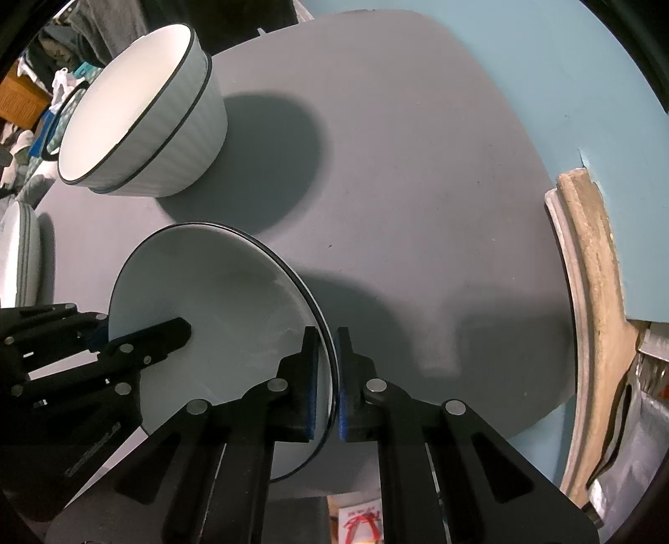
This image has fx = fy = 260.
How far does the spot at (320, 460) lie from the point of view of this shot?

Along the camera's viewing axis, the spot at (320, 460) is 13.8 cm out.

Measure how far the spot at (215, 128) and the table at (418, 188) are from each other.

The actual distance between the spot at (215, 128) and the table at (418, 188) is close to 12.8 cm.

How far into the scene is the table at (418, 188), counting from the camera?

From the lens, the table at (418, 188) is about 14.4 cm away.

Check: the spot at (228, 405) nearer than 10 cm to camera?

Yes.

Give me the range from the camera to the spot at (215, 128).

From the viewpoint of this photo, the spot at (215, 128) is 12.8 cm away.

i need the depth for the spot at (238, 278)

The depth of the spot at (238, 278) is 13.1 cm.

